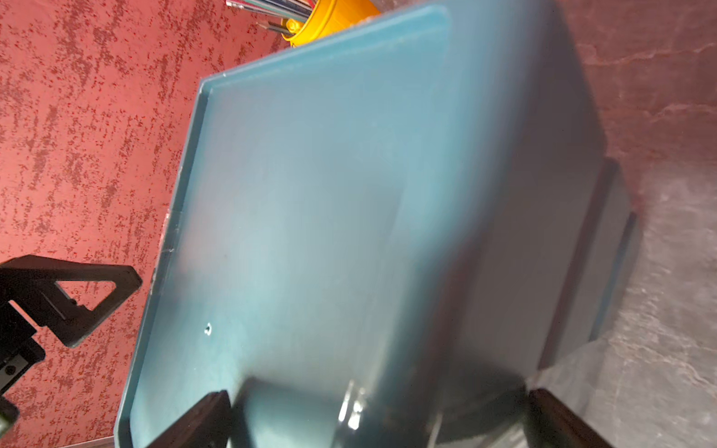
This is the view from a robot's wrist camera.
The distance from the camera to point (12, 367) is 8.1 inches.
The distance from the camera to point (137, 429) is 6.6 inches.
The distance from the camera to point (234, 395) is 4.1 inches.
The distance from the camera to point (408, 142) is 2.8 inches.
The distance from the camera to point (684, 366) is 6.8 inches.
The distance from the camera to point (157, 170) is 21.5 inches.
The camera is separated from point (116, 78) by 18.7 inches.
